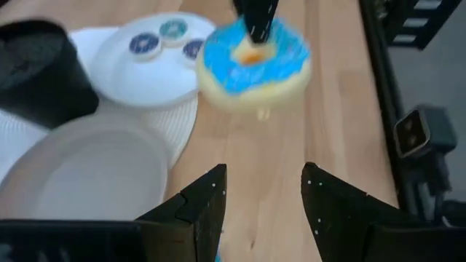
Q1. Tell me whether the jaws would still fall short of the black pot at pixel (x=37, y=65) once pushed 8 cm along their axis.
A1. Yes

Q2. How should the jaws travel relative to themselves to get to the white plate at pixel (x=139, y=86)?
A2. 15.0 cm to the left, 0.3 cm up, 24.6 cm forward

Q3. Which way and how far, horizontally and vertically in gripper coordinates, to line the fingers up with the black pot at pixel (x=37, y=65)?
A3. 22.8 cm to the left, 3.8 cm up

